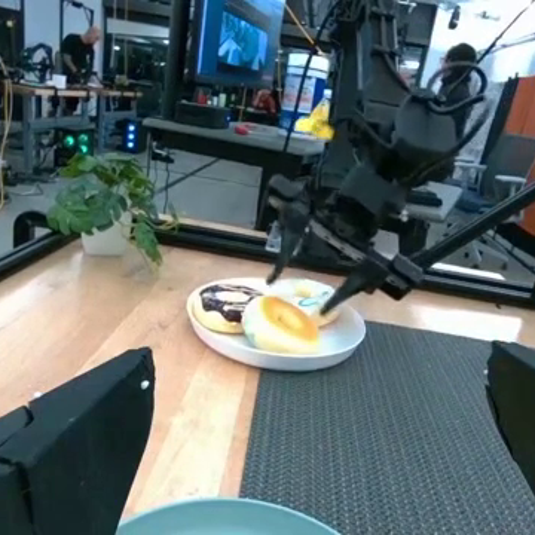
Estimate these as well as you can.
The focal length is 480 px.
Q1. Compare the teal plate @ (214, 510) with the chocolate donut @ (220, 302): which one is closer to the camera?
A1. The teal plate

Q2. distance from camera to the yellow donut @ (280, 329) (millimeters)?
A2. 479 mm

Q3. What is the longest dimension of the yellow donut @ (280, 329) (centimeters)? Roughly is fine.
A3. 8 cm

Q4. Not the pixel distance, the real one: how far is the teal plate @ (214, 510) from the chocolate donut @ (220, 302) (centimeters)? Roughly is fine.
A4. 26 cm

